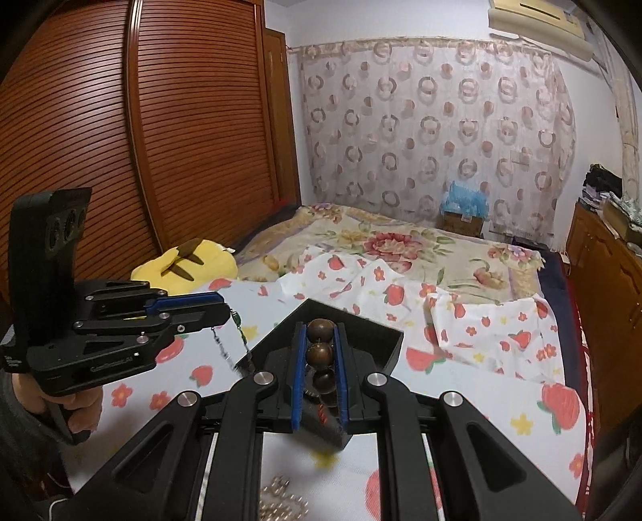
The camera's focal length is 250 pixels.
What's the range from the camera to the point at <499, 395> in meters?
0.2 m
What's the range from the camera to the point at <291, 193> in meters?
2.1 m
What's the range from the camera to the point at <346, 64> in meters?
1.5 m
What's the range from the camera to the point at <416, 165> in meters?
1.7 m
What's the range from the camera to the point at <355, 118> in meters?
1.8 m
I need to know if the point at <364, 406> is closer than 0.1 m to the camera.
yep
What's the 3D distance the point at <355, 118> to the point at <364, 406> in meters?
2.1 m
